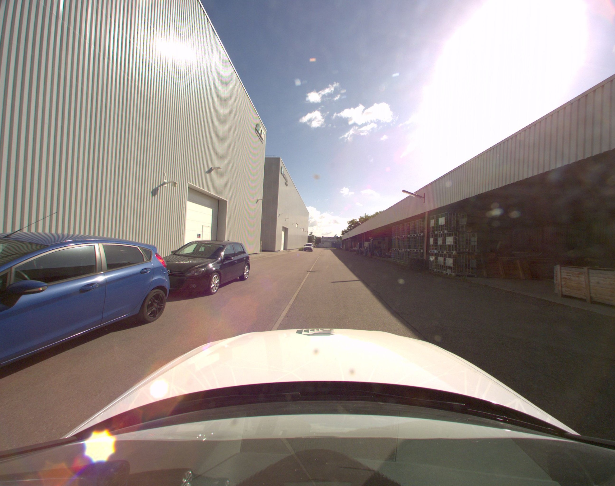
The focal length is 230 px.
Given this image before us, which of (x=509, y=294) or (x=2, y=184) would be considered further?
(x=509, y=294)

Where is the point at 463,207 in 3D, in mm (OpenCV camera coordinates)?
(12437, -2768, 18912)

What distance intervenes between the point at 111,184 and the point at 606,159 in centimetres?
1887

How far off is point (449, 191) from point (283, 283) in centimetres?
1037

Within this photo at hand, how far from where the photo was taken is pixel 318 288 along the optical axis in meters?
8.06

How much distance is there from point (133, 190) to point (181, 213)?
3164mm

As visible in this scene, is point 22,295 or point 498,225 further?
point 498,225

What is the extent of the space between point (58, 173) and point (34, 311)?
258 inches

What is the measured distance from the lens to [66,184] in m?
6.72

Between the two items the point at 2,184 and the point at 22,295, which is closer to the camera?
the point at 22,295

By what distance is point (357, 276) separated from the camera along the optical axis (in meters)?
11.3

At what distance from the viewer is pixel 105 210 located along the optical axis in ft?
26.0

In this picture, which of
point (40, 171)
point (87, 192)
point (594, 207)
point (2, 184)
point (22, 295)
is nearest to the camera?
point (22, 295)

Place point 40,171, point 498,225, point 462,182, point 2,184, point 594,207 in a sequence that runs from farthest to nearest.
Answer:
point 498,225
point 594,207
point 462,182
point 40,171
point 2,184

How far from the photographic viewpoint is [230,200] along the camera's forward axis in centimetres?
1803

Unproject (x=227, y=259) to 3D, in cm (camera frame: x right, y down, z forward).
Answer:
(-261, 55, 709)

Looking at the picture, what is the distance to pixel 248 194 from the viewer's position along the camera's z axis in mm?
22170

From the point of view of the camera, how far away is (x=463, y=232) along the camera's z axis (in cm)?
1186

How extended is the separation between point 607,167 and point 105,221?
1997 centimetres

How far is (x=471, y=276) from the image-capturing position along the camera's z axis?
1213 centimetres

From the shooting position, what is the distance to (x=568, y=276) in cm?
702

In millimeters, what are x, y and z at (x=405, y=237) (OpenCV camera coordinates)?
(7886, -321, 19319)

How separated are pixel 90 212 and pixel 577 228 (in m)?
30.5
